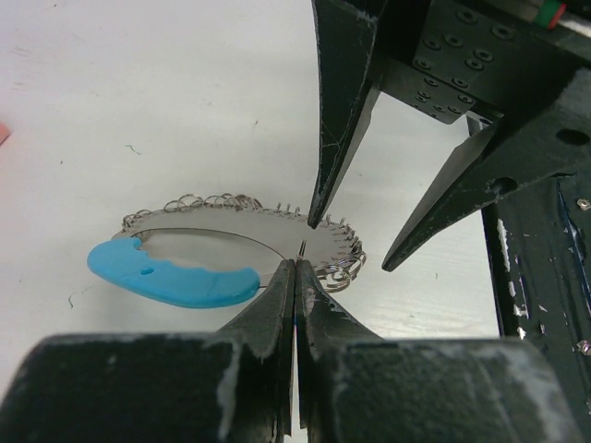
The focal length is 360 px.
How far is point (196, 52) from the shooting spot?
37.5 cm

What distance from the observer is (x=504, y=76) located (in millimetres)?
108

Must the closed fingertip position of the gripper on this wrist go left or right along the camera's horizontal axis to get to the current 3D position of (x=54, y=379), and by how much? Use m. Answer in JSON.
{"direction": "left", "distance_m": 0.019}

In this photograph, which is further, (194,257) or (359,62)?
(194,257)

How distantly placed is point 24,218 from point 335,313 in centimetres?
28.8

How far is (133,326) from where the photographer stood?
0.242 meters

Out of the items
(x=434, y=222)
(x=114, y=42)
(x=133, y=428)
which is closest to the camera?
(x=133, y=428)

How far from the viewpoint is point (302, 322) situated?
0.084 meters

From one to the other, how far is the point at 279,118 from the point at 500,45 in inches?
10.16

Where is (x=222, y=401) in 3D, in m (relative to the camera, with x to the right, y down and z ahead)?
(-0.007, 0.015, 0.031)

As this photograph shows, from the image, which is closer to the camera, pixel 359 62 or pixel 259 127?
pixel 359 62

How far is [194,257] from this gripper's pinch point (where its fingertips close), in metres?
0.139

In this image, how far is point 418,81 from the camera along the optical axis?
145mm

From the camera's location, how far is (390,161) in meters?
0.325

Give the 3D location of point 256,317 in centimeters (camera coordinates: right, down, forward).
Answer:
(-1.1, 2.4, 8.7)

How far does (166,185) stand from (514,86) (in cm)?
25.7

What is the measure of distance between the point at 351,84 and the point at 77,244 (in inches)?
9.53

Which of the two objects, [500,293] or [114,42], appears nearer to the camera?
[500,293]

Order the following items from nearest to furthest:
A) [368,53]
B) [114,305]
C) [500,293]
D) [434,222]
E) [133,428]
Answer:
1. [133,428]
2. [368,53]
3. [434,222]
4. [114,305]
5. [500,293]

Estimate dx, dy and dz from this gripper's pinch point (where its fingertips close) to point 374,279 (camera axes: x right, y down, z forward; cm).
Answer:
(5.7, 2.5, 12.2)

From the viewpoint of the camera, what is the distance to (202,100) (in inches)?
13.53

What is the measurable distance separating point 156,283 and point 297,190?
0.530 feet

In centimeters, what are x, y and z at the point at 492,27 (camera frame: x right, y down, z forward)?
(4.9, -5.0, 9.1)

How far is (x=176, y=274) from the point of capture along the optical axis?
0.171 meters

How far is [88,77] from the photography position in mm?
347

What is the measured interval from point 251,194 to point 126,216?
9.7cm

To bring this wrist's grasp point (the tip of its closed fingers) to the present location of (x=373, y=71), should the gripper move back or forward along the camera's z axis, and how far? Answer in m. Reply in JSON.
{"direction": "back", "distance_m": 0.029}
